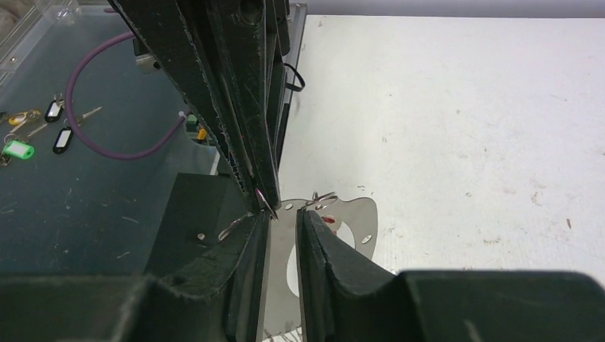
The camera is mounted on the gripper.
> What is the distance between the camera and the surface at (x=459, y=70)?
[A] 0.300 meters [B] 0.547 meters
[B]
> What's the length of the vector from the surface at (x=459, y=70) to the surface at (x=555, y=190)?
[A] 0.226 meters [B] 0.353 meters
[A]
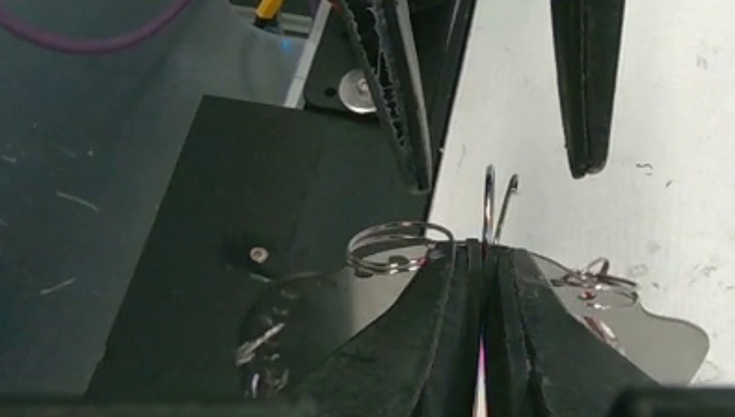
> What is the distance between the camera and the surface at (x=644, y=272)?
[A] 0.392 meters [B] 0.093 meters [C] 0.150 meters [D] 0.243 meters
[A]
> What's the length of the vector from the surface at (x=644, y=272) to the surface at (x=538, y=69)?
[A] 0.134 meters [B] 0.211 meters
[A]
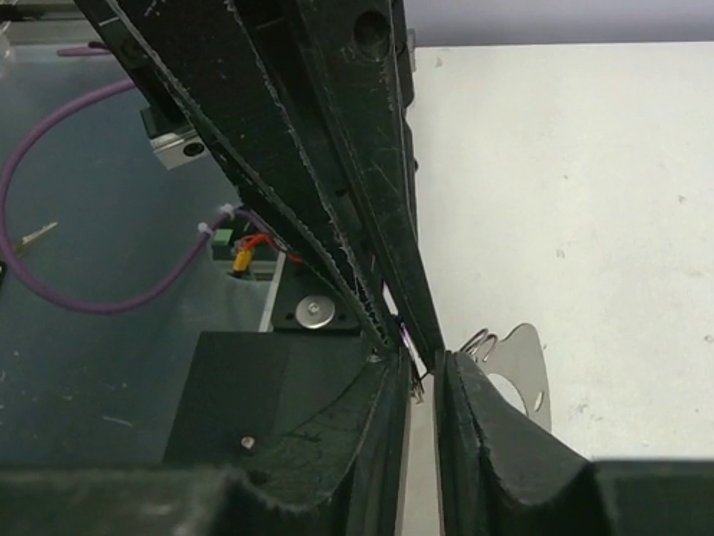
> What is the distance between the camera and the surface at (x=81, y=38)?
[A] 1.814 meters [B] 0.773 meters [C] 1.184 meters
[B]
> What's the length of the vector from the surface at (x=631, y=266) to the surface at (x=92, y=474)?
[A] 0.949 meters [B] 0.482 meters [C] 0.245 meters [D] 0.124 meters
[B]
